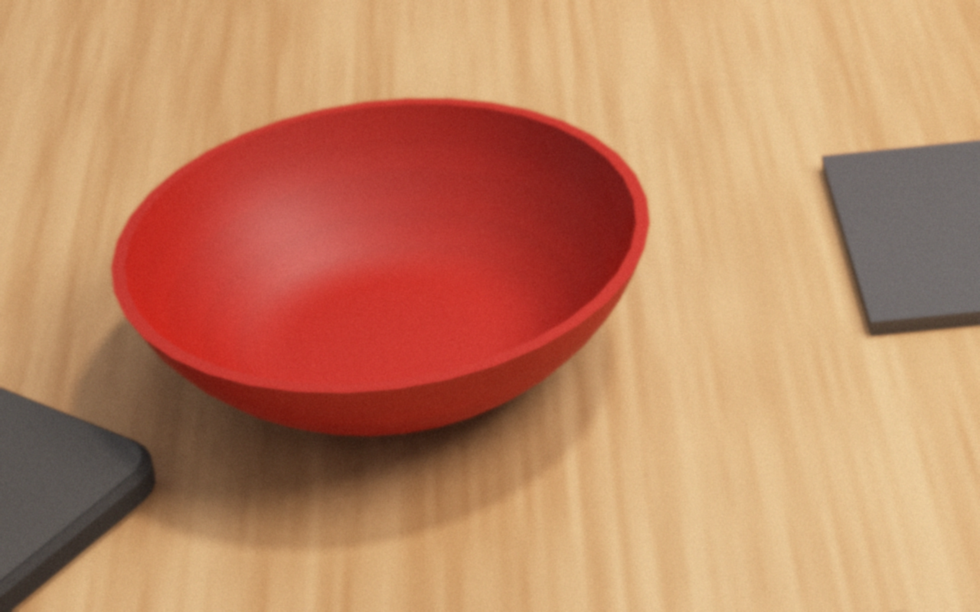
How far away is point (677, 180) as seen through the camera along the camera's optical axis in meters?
0.62

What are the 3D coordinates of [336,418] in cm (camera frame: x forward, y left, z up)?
(51.0, 3.1, -2.3)

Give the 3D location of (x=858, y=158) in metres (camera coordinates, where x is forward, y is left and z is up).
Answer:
(0.609, -0.090, 0.036)

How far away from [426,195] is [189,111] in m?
0.10

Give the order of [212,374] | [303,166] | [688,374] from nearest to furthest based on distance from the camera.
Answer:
[212,374], [688,374], [303,166]

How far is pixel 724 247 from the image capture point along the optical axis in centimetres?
58.9

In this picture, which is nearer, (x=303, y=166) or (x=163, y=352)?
(x=163, y=352)

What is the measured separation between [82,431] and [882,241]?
0.614 feet

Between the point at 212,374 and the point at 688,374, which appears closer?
the point at 212,374

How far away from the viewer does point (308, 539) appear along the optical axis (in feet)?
1.69

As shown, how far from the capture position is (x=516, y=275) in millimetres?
577

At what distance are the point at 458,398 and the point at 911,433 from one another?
0.317ft

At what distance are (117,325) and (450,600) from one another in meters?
0.13

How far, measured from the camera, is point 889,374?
1.779ft

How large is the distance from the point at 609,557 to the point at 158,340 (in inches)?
4.09

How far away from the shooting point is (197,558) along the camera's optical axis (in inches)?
20.16

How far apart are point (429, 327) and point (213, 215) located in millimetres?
58

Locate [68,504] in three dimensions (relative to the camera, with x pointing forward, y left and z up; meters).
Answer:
(0.517, 0.087, -0.041)

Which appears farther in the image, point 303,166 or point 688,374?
point 303,166

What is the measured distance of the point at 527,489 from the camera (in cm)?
52.1

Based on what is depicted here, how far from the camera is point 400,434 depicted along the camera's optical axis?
54.0 centimetres

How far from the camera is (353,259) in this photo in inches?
23.21

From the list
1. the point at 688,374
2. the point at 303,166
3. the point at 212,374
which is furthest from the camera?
the point at 303,166
